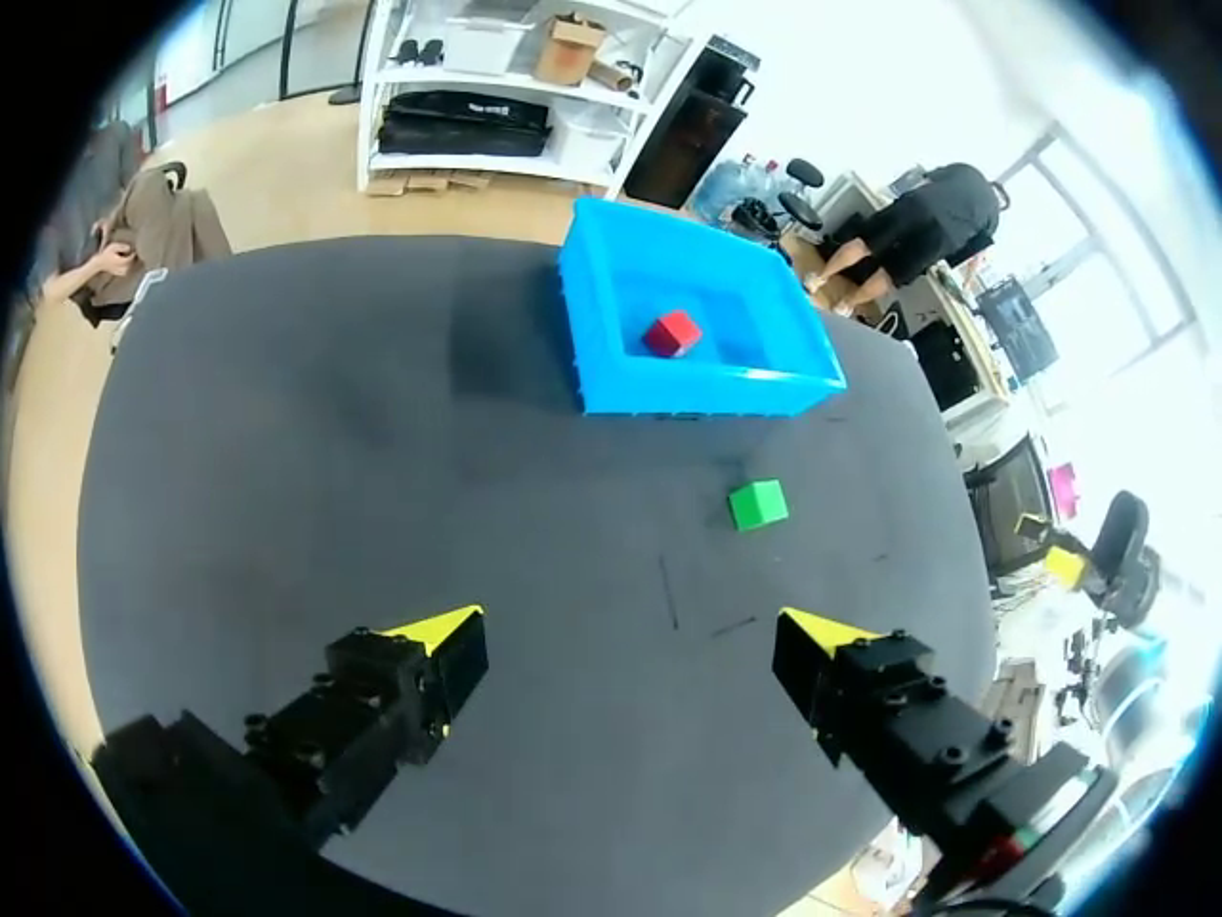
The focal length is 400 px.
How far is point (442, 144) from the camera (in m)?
1.041
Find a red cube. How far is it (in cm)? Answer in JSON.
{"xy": [673, 335], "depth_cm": 29.3}
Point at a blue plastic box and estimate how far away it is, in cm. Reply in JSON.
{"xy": [634, 262], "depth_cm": 32.9}
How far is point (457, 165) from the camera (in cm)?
112.1
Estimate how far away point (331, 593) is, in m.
0.166
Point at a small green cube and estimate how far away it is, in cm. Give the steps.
Pixel: (757, 505)
Opposite edges: (731, 511), (783, 498)
Size in pixels = sqrt((783 - 731)^2 + (511 - 498)^2) = 54 px
Physical size ≈ 4.0 cm
Depth = focal length * physical size / size in pixels = 400 * 4.0 / 54 = 29.6 cm
